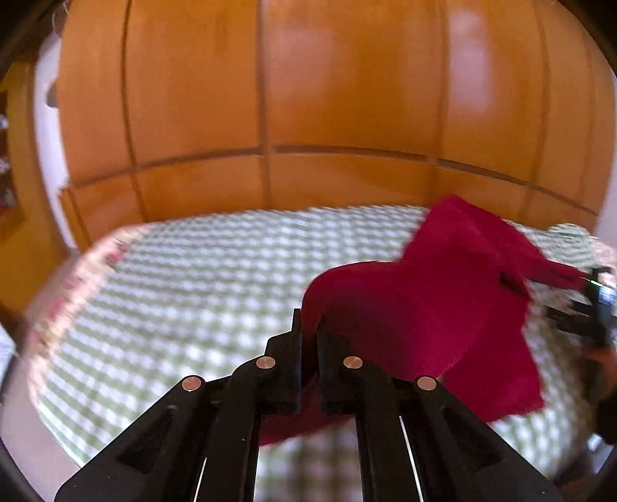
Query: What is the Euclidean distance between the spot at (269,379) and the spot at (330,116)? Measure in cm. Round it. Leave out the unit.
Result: 51
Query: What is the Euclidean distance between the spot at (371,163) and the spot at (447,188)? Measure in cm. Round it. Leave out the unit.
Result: 22
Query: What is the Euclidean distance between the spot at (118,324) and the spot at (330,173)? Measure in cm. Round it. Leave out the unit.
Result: 52
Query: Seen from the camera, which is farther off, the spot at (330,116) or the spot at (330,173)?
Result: spot at (330,173)
